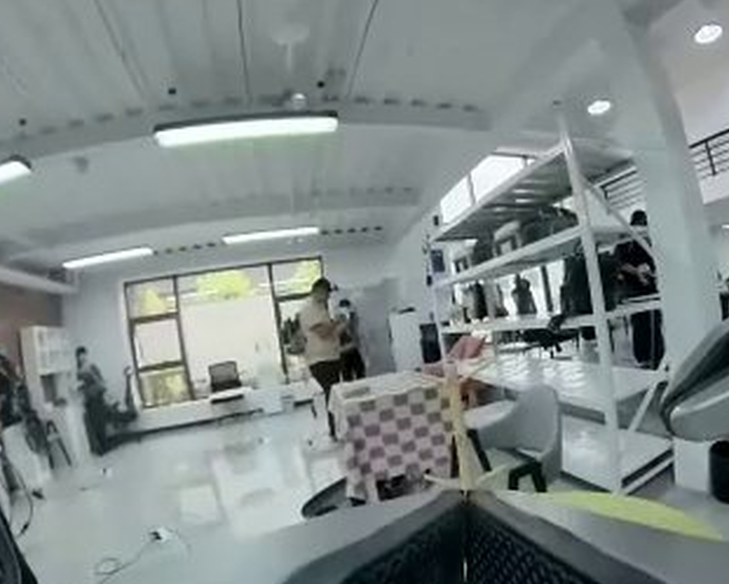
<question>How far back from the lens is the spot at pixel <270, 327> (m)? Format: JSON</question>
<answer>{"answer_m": 5.77}</answer>
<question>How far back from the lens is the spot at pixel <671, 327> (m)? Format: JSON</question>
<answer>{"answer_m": 1.31}</answer>
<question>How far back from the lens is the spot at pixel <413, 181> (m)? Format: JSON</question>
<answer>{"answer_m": 4.37}</answer>
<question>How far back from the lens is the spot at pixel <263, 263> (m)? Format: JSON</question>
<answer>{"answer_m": 5.80}</answer>
